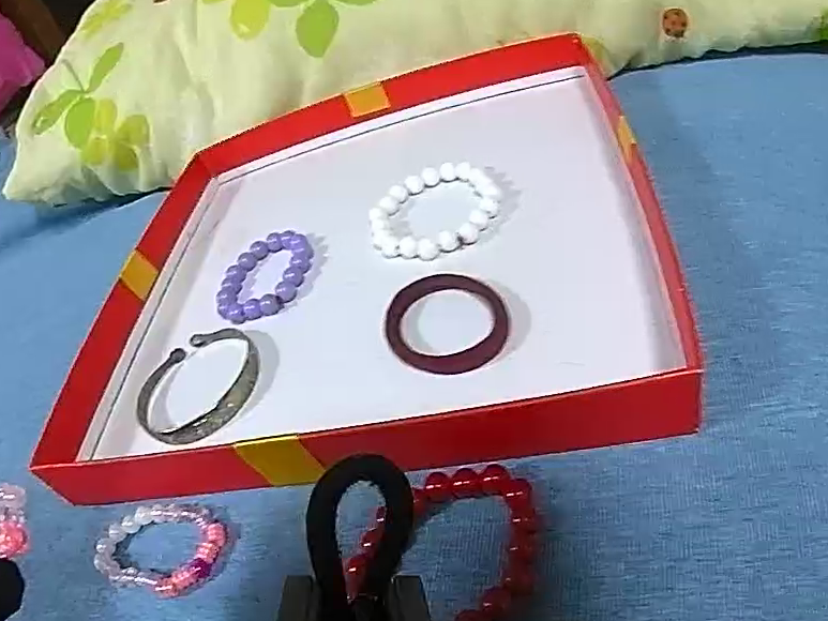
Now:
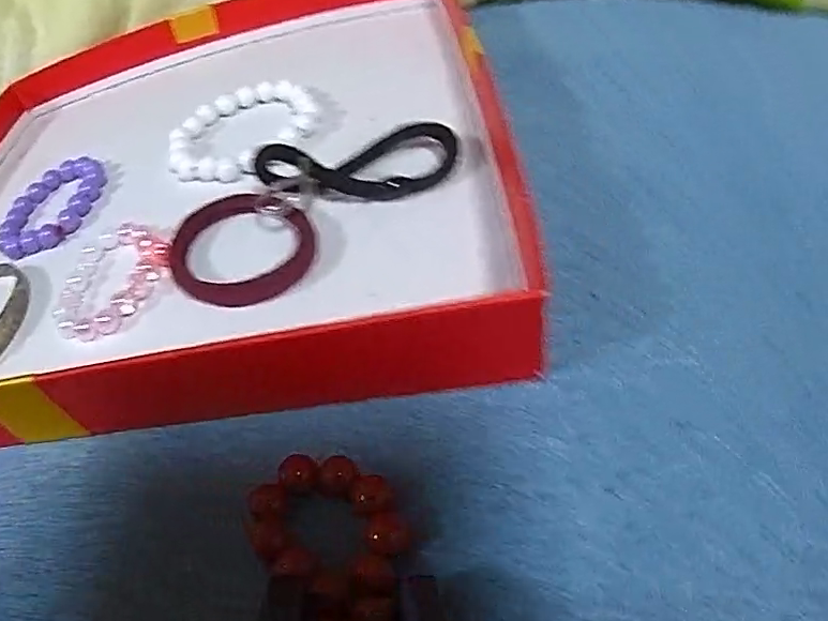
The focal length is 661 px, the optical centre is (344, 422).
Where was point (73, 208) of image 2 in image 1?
[288, 279]
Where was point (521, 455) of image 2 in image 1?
[683, 494]
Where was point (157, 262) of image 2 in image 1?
[376, 333]
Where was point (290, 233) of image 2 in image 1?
[487, 310]
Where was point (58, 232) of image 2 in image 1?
[277, 301]
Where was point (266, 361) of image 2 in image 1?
[491, 424]
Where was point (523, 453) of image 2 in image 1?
[684, 492]
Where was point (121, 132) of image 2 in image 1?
[315, 204]
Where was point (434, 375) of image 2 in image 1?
[617, 432]
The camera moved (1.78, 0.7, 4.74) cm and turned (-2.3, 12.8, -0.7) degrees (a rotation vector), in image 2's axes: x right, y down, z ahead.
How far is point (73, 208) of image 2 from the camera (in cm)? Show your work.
Match in image 1: (288, 279)
Lens distortion: too large to triangulate
Depth by eye ~ 24.1 cm
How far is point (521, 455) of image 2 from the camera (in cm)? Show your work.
Match in image 1: (683, 494)
Lens distortion: too large to triangulate
Depth by eye ~ 14.5 cm
